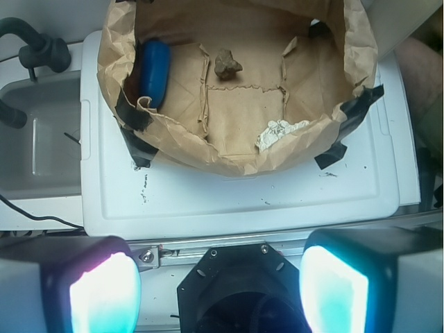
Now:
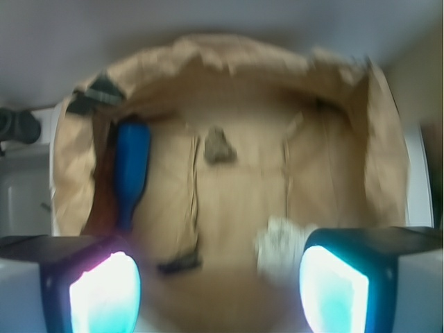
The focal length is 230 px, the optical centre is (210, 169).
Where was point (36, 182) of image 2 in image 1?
[60, 111]
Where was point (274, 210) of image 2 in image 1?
[273, 118]
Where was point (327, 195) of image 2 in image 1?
[317, 107]
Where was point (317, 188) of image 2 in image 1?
[309, 101]
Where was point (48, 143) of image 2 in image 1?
[78, 69]
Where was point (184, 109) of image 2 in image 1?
[199, 37]
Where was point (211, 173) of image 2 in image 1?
[220, 89]
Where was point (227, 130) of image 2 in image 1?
[234, 53]
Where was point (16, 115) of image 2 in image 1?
[54, 40]
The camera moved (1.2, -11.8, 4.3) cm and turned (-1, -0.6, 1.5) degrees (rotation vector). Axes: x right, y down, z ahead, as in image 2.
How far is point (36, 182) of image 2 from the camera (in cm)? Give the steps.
In image 1: (60, 111)
Lens distortion: too large to triangulate
Depth ≈ 33.5 cm
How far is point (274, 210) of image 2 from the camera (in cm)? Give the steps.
In image 1: (273, 118)
Lens distortion: small
Without the rotation = (273, 118) rotated by (1, 0.6, -1.5) degrees = (274, 112)
Disparity in y = 112 - 210 = -98 px
Pixels from centre = 112 - 169 = -57 px
Depth = (focal length · move down - pixels from centre · move ahead) / disparity = (230 · (-11.8) - (-57) · 4.3) / (-98) = (-2714 - (-245.1)) / (-98) = -2468.9 / (-98) = 25.2 cm
